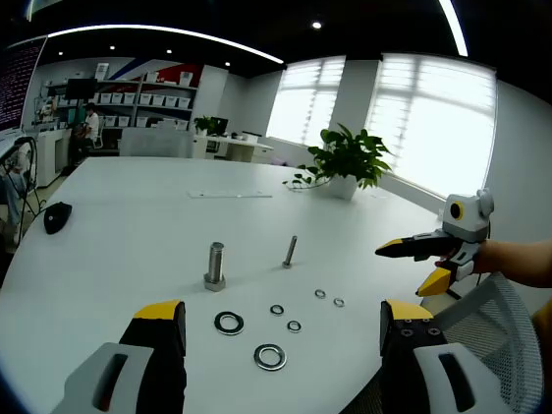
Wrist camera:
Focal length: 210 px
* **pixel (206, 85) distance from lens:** 4.90 metres
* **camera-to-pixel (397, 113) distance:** 2.31 metres
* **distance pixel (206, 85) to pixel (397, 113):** 4.93 metres
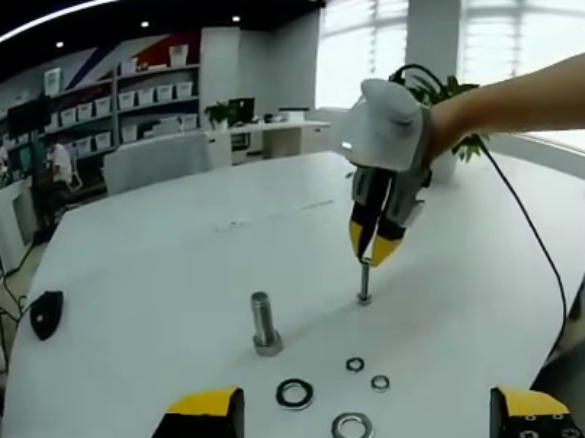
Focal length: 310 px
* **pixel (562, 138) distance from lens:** 1.67 metres
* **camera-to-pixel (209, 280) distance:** 0.45 metres
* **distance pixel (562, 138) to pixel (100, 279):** 2.81 metres
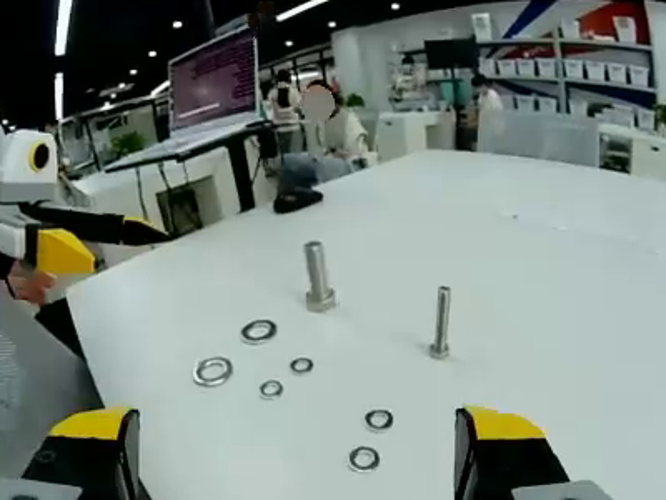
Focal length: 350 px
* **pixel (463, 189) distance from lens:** 0.67 metres
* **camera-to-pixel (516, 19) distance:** 4.03 metres
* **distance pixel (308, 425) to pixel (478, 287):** 0.22 metres
